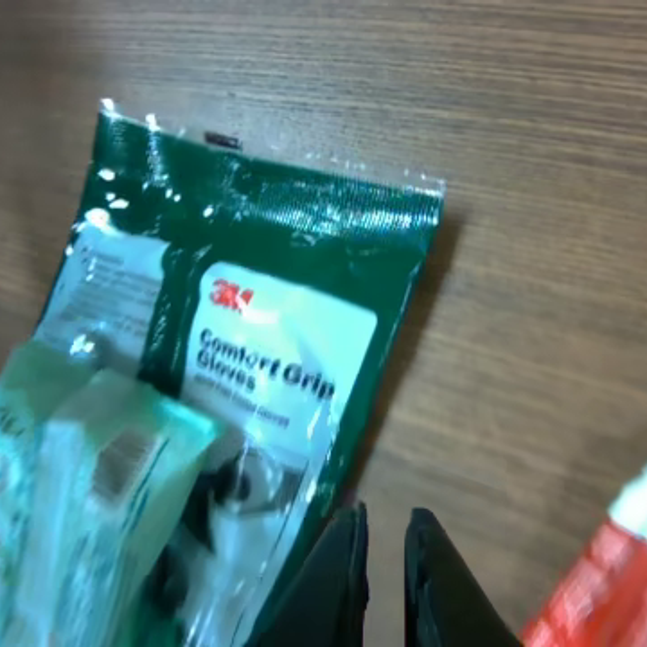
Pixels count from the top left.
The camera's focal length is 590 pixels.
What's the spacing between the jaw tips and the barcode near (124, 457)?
106 mm.
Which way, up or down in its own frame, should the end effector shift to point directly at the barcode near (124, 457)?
Down.
